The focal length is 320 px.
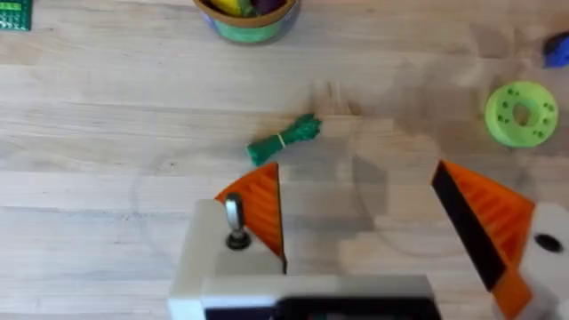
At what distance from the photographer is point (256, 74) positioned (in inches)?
16.88

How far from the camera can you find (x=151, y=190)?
0.42m

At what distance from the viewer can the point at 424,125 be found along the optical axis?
1.420 ft

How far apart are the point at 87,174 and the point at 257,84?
0.25 m

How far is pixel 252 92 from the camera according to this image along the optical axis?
427 millimetres

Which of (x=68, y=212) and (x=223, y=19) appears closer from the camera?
(x=223, y=19)

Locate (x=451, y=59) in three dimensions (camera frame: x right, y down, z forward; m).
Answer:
(0.229, -0.141, 0.439)

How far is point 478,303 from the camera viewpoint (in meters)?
0.43

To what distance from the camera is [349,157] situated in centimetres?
42.8

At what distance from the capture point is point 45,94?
1.374 ft

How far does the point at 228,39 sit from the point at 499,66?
36.9cm

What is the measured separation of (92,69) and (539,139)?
58.6cm

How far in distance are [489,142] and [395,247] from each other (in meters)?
0.19

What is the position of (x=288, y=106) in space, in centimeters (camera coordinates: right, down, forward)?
(0.9, -7.5, 42.8)

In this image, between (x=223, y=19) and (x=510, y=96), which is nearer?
(x=223, y=19)

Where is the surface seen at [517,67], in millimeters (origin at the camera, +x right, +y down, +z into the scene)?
(322, -131, 441)

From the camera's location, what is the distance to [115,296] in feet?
1.36

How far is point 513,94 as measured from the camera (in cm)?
42.2

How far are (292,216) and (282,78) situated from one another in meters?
0.18

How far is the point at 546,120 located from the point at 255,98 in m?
0.38
